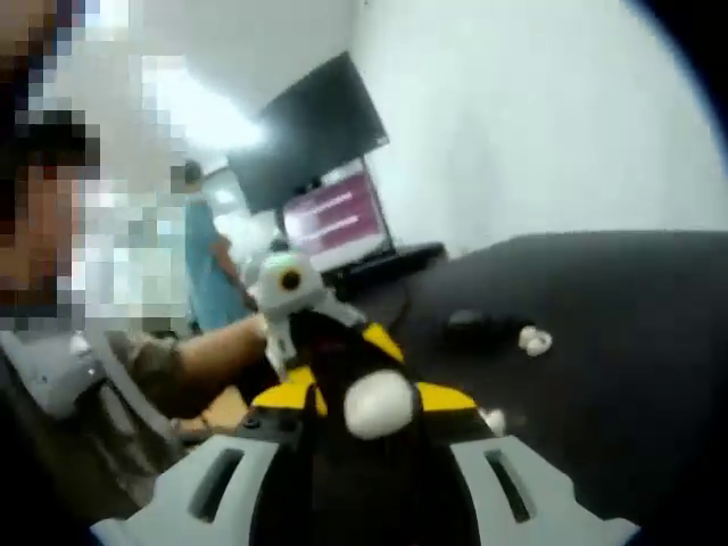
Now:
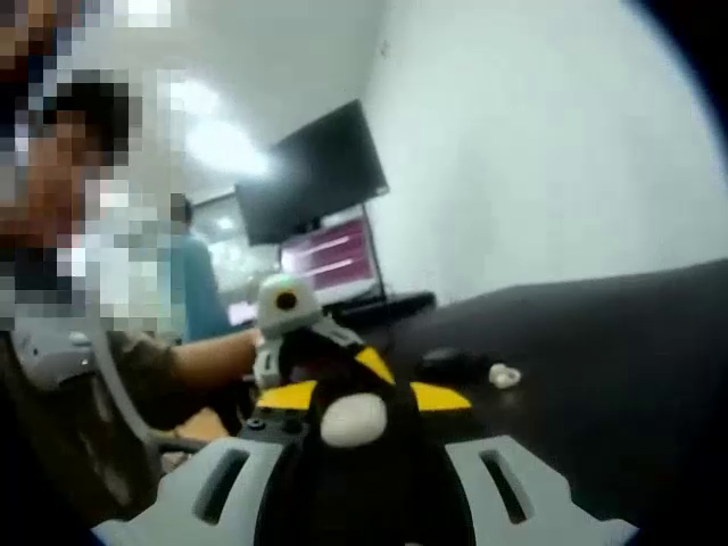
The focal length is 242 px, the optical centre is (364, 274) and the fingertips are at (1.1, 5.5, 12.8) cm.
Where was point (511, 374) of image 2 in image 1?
[542, 339]
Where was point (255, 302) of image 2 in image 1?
[257, 284]
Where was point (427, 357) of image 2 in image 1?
[449, 320]
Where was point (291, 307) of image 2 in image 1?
[294, 287]
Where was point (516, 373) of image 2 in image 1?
[546, 337]
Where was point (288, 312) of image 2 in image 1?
[291, 292]
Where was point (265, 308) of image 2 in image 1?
[268, 291]
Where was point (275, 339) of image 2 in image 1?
[281, 322]
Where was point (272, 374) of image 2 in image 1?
[285, 356]
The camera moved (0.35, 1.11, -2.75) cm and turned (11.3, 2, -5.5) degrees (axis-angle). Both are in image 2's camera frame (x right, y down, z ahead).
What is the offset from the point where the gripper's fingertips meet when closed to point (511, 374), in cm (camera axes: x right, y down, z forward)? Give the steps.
In image 1: (542, 339)
Lens distortion: significant, but it mostly cancels in the depth
Without the rotation = (542, 339) rotated by (-11.3, -2, 5.5) degrees = (534, 409)
Parallax in y = 409 - 374 = 35 px
Pixels from centre = 409 - 274 = 135 px
Depth = (focal length * move down - pixels from centre * move ahead) / parallax = (242 * 1.11 - 135 * (-2.75)) / 35 = (268.62 - (-371.25)) / 35 = 639.87 / 35 = 18.3 cm
Right of the camera ~ 13.8 cm
Down from the camera ~ 9.5 cm
From the fingertips = (right, down, depth) - fingertips = (13.8, 9.5, 18.3) - (1.1, 5.5, 12.8) = (12.7, 4.0, 5.5) cm
Between the fingers? no
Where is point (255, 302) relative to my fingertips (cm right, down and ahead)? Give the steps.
In image 1: (257, 284)
Lens distortion: too large to triangulate
Estimated depth ~ 25.5 cm
Right of the camera ~ -12.5 cm
Down from the camera ~ 3.2 cm
From the fingertips = (right, down, depth) - fingertips = (-12.5, 3.2, 25.5) - (1.1, 5.5, 12.8) = (-13.6, -2.3, 12.7) cm
Between the fingers? no
